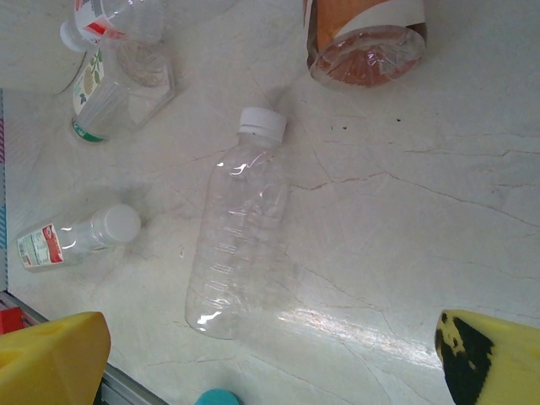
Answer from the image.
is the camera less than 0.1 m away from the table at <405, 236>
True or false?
False.
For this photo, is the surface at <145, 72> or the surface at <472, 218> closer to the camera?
The surface at <472, 218>.
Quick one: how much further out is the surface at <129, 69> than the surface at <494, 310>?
0.102 m.
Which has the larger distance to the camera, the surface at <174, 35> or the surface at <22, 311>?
The surface at <22, 311>.
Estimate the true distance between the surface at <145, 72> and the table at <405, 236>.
0.247 m.
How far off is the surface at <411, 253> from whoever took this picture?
0.195 m.
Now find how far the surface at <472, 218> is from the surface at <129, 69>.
0.271 m.
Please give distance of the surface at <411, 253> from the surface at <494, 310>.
0.048 m.
